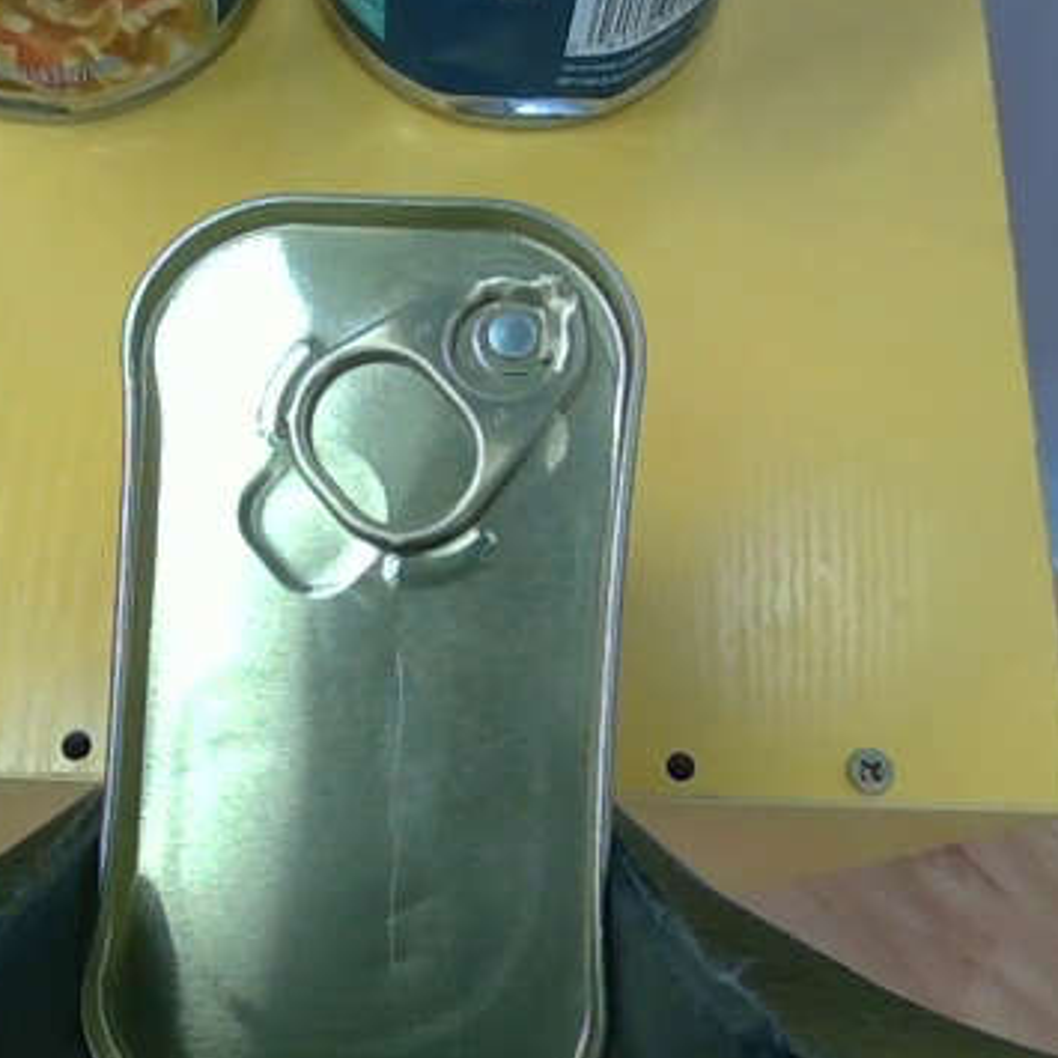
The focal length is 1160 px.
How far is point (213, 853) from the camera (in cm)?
11.8
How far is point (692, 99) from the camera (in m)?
0.23
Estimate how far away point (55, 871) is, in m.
0.12
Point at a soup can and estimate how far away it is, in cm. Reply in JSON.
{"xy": [505, 43], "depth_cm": 20.7}
